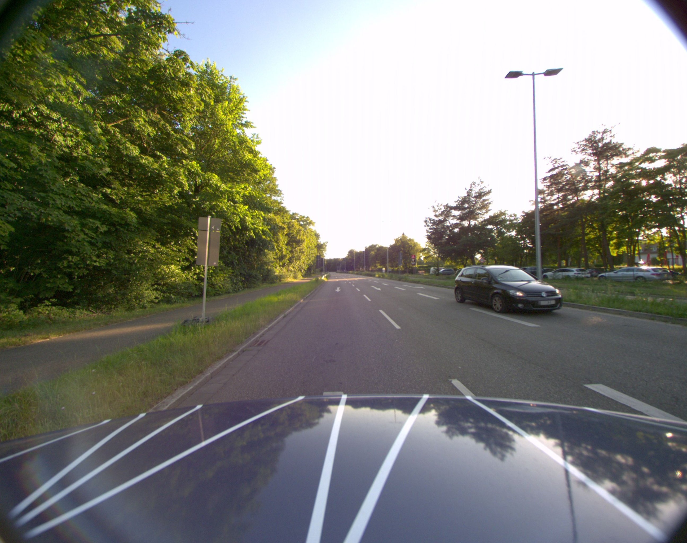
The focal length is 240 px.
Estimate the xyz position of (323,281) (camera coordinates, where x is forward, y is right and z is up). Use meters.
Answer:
(33.30, -2.98, -1.04)

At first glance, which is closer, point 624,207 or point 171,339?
point 171,339

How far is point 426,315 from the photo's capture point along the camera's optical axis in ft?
28.1

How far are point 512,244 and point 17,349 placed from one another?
6063 cm

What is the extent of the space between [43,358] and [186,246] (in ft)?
23.8

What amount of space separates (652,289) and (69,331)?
1195 inches

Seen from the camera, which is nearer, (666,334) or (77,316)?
(666,334)

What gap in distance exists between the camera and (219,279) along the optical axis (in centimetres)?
1515

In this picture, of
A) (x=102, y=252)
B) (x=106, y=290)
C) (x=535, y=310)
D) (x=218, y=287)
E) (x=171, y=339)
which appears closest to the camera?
(x=171, y=339)

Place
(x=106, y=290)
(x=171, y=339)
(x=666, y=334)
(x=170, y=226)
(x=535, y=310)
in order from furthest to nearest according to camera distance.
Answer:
(x=170, y=226) > (x=106, y=290) > (x=535, y=310) > (x=666, y=334) > (x=171, y=339)

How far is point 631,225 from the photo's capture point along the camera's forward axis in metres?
29.1

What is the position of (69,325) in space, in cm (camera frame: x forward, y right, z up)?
(710, -810, -151)

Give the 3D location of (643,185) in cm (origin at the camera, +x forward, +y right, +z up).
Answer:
(2749, 3407, 1012)

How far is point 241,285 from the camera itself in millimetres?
18264

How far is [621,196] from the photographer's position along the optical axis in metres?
29.9

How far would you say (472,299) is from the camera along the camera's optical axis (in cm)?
931

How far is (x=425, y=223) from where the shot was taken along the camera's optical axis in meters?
39.4

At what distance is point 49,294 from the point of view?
7235 millimetres

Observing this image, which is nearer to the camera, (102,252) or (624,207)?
(102,252)

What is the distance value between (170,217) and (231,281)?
7.31 metres

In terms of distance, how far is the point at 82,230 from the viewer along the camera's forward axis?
728cm

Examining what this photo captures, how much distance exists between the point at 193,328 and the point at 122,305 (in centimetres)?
524

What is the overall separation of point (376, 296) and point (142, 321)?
449 inches
